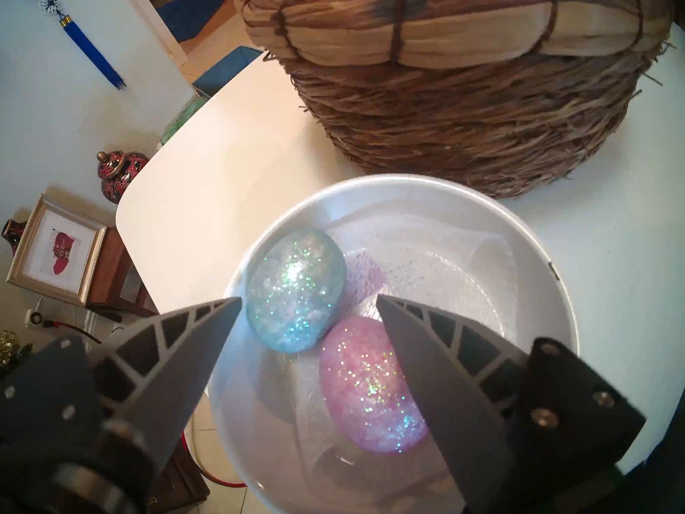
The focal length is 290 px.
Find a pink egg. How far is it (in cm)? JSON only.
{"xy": [364, 385], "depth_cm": 9.2}
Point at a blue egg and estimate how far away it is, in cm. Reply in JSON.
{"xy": [294, 287], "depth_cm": 11.2}
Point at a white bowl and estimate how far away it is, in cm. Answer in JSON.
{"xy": [539, 296], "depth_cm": 9.7}
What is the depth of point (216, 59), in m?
2.219
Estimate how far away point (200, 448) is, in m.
0.875
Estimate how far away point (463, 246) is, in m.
0.126
